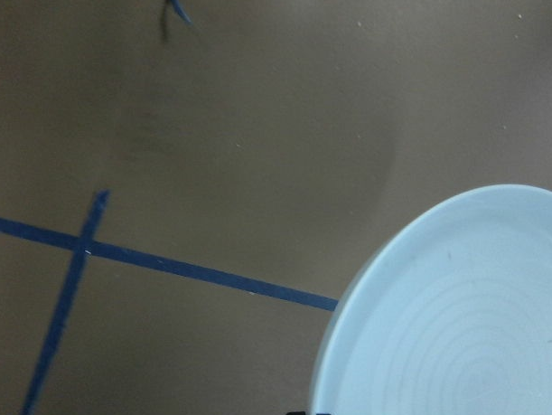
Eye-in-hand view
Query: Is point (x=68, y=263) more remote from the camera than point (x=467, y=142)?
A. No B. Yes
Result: A.
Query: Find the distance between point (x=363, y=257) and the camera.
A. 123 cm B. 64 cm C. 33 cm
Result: C.
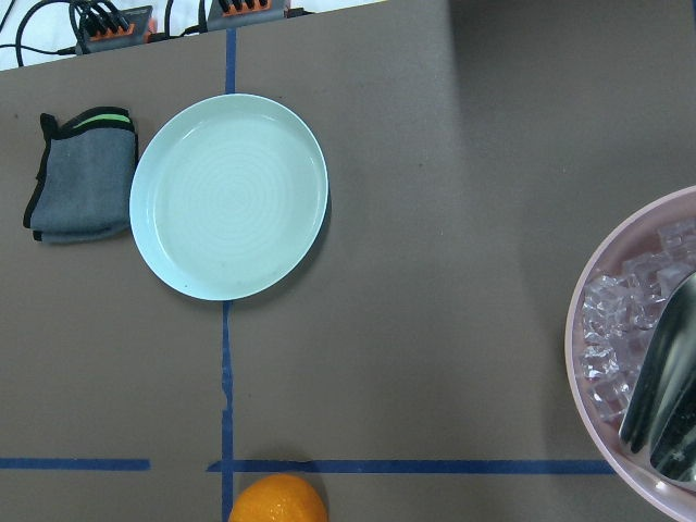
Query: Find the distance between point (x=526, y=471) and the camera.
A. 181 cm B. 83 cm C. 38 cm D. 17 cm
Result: C.
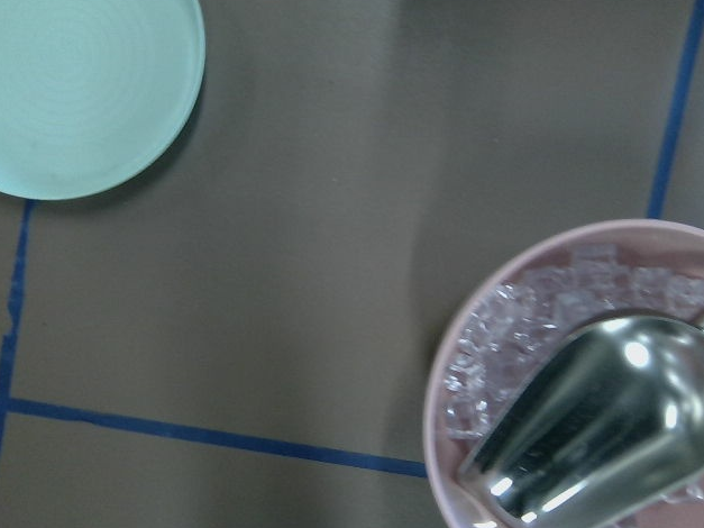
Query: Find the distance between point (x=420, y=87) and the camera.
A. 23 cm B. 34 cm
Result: B.
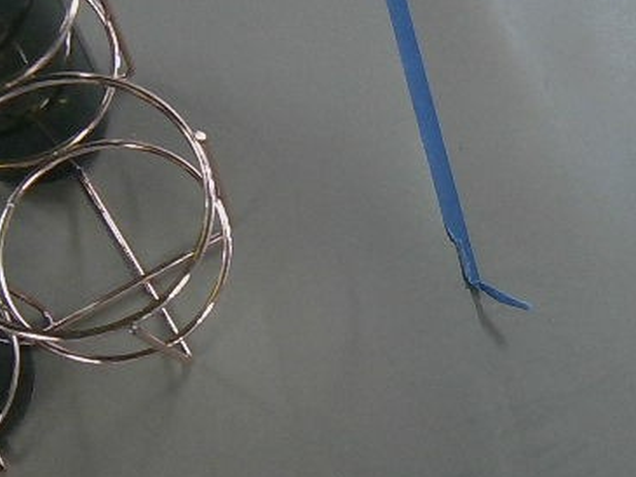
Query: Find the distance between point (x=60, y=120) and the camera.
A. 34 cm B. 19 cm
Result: A.
